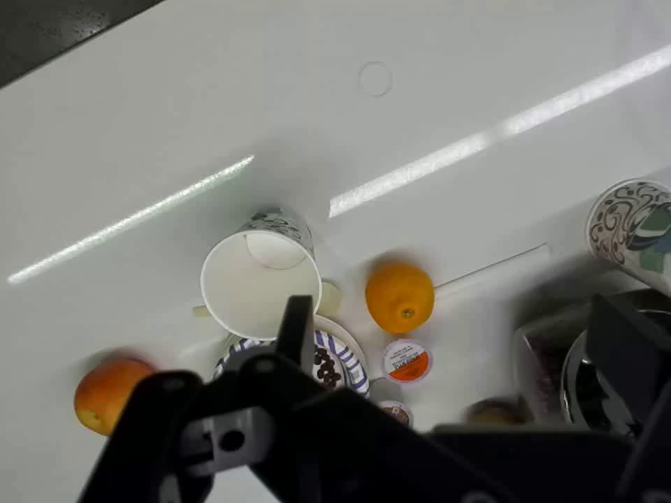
Query: Does the coffee pod measure less than 10 centimetres from side to side?
Result: yes
